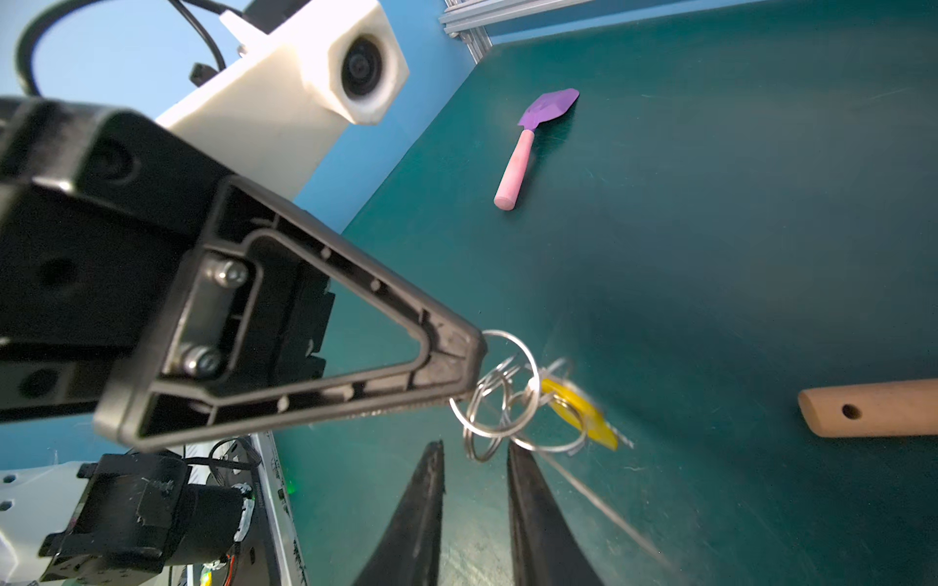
Question: To drag the wooden handle seen at (x=855, y=404) away from the pink handle seen at (x=506, y=196), should I pull it leftward in the picture?
Answer: No.

Question: Of the left or right border of the picture, which does the wooden handle seen at (x=855, y=404) sit away from?
Answer: Left.

Question: With depth measured from the camera, does `depth(the wooden handle seen at (x=855, y=404)) < depth(the pink handle seen at (x=506, y=196))` hold?
Answer: Yes.

